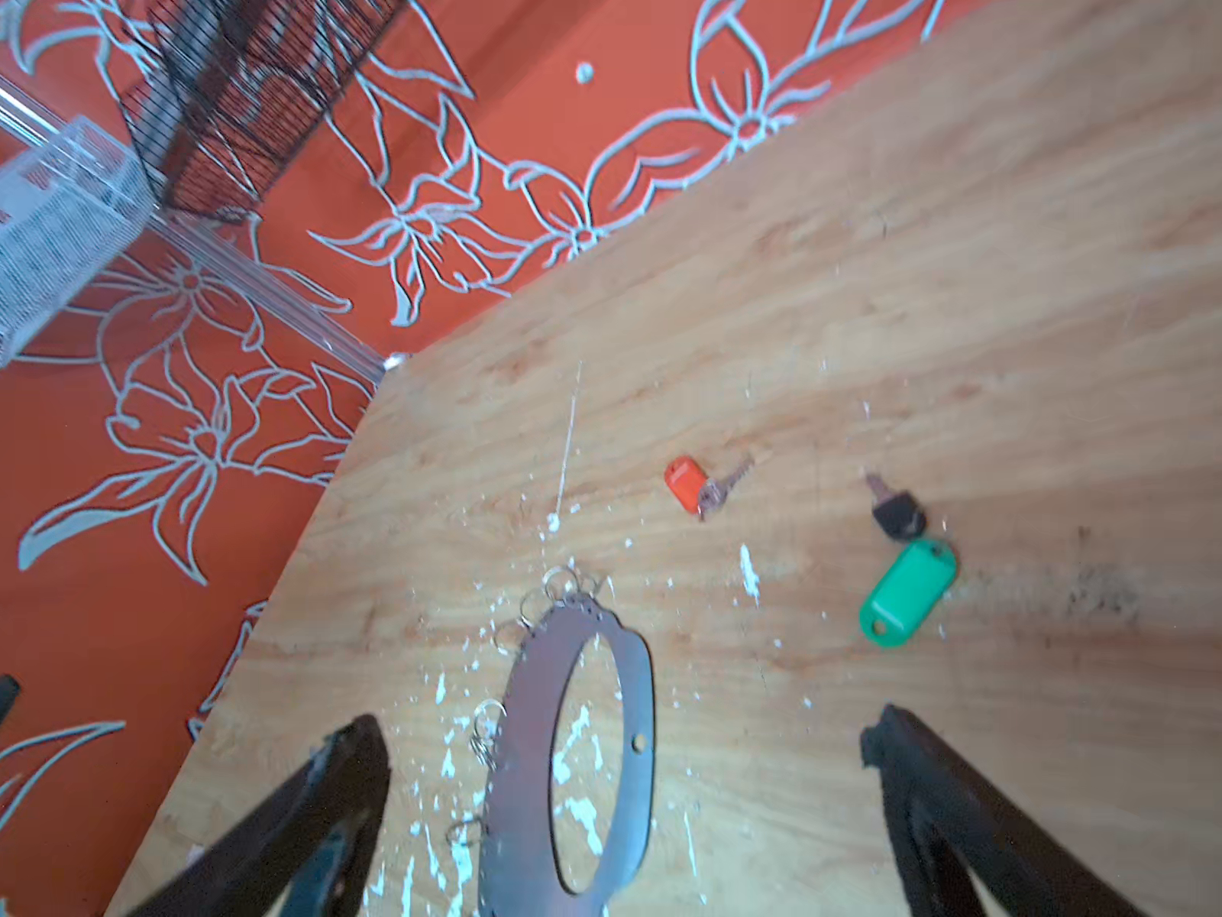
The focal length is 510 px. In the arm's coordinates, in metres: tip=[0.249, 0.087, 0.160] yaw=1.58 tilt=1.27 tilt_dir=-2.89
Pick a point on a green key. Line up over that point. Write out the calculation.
Green key: pixel (908, 594)
Going straight down, the gripper lands at: (895, 835)
Error right in the picture ≈ 0.031 m
Error up in the picture ≈ 0.077 m
Picture right, in the arm's axes = (cos(yaw), sin(yaw)) = (cos(1.58), sin(1.58)) = (-0.009, 1.000)
Picture up, in the arm's axes = (-sin(yaw), cos(yaw)) = (-1.000, -0.009)
Move = error right · picture right + error up · picture up = 0.031 · (-0.009, 1.000) + 0.077 · (-1.000, -0.009) = (-0.077, 0.030) m
New position = tip + move = (0.249, 0.087) + (-0.077, 0.030) = (0.172, 0.117) m
Length of the move = √((-0.077)² + 0.030²) = 0.083 m
Lined up already (within 0.02 m)? 0.083 ≥ 0.02, so no
